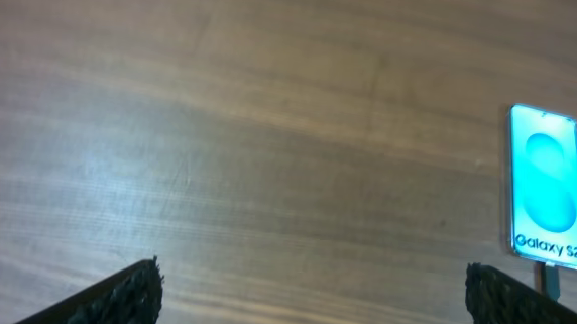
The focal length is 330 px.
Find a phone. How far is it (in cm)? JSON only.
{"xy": [547, 213], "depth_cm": 28.3}
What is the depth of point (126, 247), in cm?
22.8
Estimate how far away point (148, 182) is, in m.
0.25
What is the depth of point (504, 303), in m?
0.08
